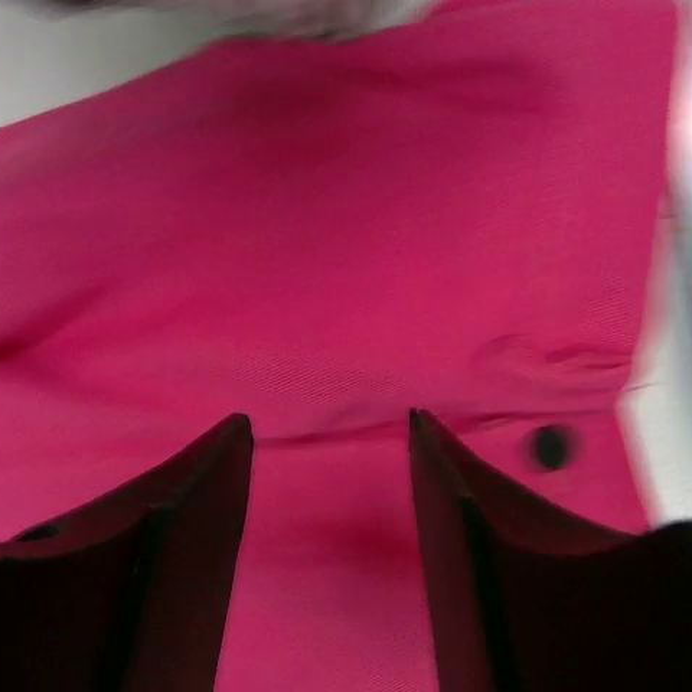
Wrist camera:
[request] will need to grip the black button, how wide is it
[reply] about 0.016 meters
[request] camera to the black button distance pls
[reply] about 0.249 meters
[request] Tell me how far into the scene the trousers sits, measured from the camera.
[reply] about 0.251 meters
